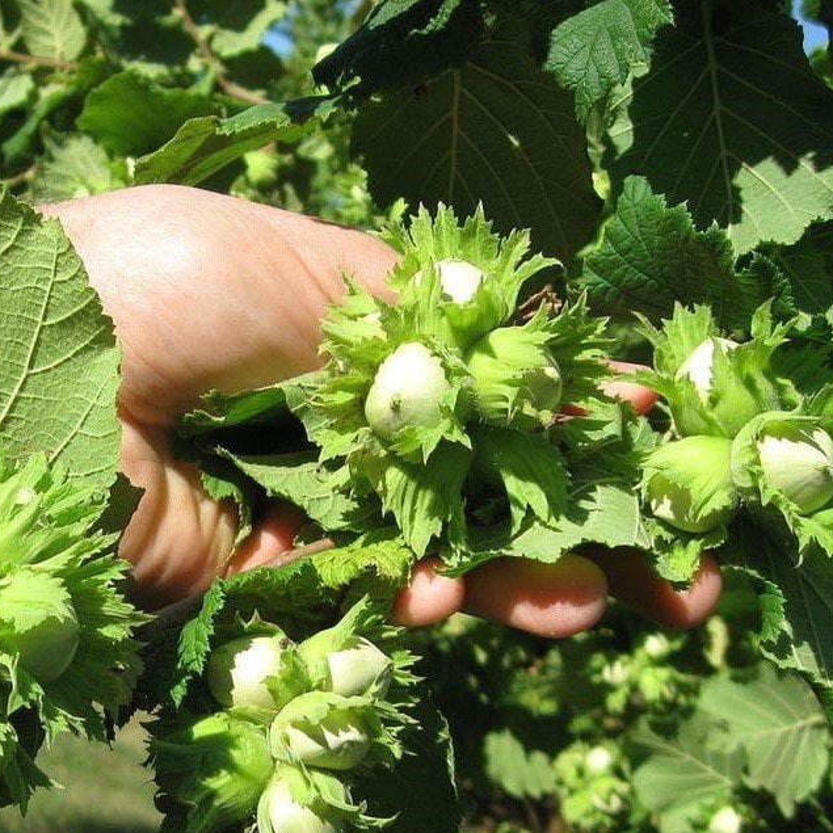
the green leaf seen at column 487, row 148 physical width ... 5.8 centimeters.
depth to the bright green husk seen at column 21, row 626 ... 30.5 centimeters.
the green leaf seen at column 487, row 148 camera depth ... 41.4 centimeters.
